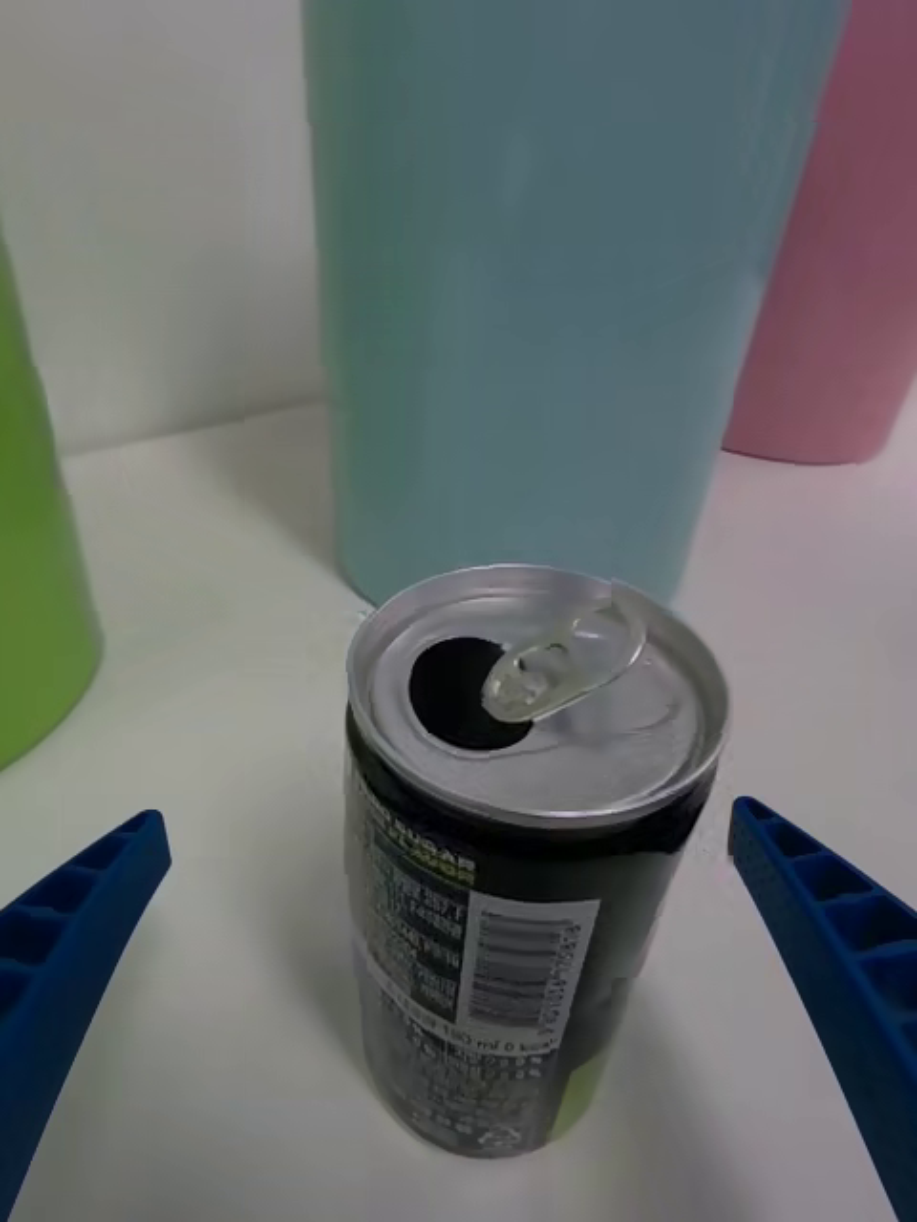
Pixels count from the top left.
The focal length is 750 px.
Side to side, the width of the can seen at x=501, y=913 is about 4.9 cm.
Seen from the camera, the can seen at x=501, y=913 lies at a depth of 9.4 cm.
